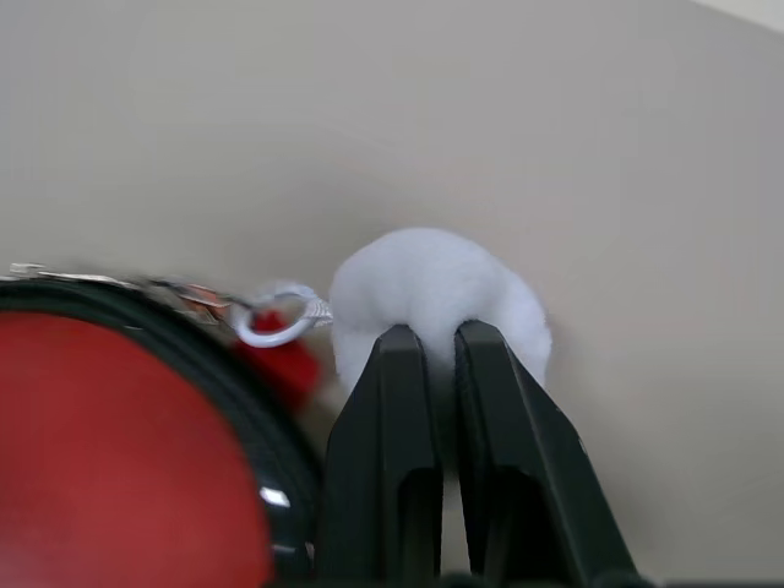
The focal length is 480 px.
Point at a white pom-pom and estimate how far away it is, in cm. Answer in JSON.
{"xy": [429, 276], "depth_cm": 9.2}
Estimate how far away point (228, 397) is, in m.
0.13
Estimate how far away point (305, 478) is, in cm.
12.1
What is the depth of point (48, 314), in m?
0.14
